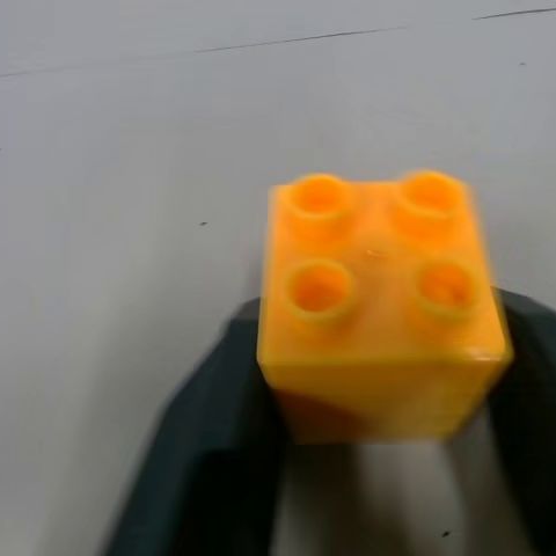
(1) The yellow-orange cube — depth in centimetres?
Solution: 6.5 centimetres
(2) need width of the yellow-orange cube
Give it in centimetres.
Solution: 3.6 centimetres
